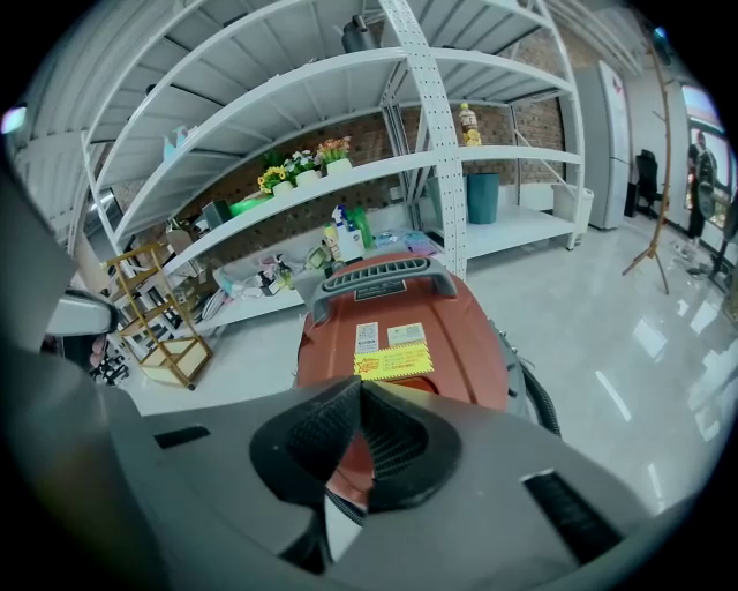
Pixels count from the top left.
Query: What's the range from the camera to the yellow label at (391, 365)?
Result: 13.1 cm
Query: Length of the straight line joining the yellow label at (391, 365) and the grey handle at (381, 276)?
Result: 7.7 cm
Query: How far is point (473, 346) from point (317, 254)?
Result: 92.2 cm
Query: Tell me the distance between the camera and the grey handle at (381, 276).
Result: 15.7 cm
Query: please estimate depth for point (317, 254)
Result: 93.7 cm
Query: What's the distance from my viewpoint to point (435, 199)?
Result: 88.3 cm
Query: How far off is point (246, 363) from point (435, 199)?
Result: 138.4 cm
Query: Estimate the camera's range to point (246, 363).
Result: 79.4 cm
